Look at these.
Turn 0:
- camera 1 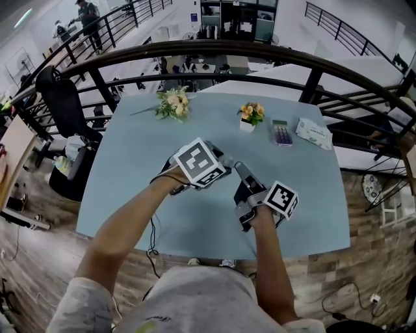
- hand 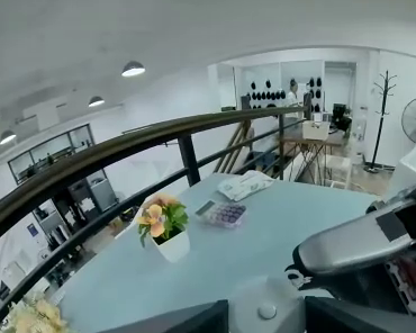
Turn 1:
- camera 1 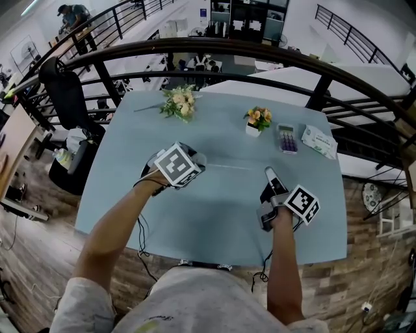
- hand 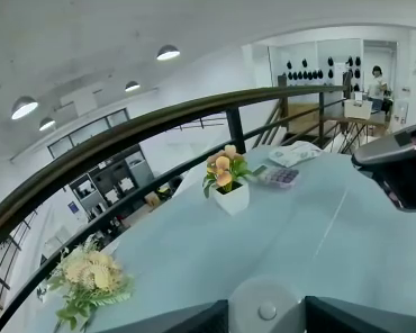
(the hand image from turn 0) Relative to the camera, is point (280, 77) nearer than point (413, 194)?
Nope.

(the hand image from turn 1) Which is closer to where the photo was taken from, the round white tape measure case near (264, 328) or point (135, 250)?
The round white tape measure case near (264, 328).

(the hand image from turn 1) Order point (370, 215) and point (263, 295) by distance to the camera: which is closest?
Point (263, 295).

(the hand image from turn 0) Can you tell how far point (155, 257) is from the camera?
0.38 meters.

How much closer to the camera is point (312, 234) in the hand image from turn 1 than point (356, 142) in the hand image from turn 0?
2.21 meters.

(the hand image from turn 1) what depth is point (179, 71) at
5.12 meters.

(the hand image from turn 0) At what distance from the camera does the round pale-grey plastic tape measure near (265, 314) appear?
0.07 meters.

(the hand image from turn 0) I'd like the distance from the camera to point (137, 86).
5.16 meters.

